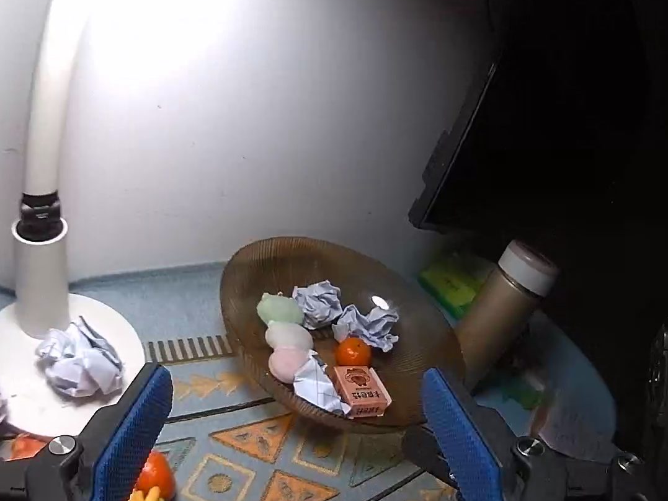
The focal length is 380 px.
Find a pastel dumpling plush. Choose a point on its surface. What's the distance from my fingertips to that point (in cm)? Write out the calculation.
Where the fingertips would meet: at (293, 364), depth ≈ 13.1 cm
Pastel dumpling plush: at (275, 306), depth ≈ 40.8 cm
Ahead = object depth - fingertip depth = 40.8 - 13.1 = 27.7 cm
Right of the fingertips ≈ -2.0 cm
Down from the fingertips ≈ 0.9 cm
Straight-line distance = sqrt(ahead^2 + right^2 + down^2) = sqrt(27.7^2 + (-2.0)^2 + 0.9^2) = 27.8 cm
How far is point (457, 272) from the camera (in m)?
0.625
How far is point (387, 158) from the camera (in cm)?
47.0
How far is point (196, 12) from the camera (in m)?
0.261
